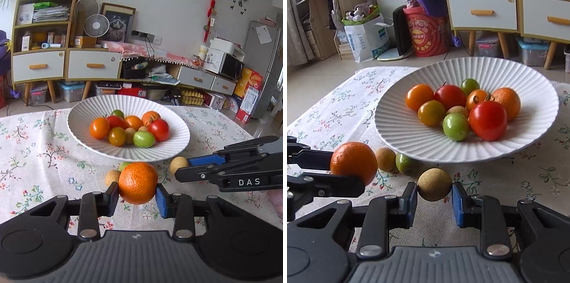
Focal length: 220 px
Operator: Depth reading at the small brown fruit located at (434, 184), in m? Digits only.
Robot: 0.136
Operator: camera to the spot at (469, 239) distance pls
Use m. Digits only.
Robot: 0.151
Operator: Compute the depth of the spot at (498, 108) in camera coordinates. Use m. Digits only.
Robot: 0.181
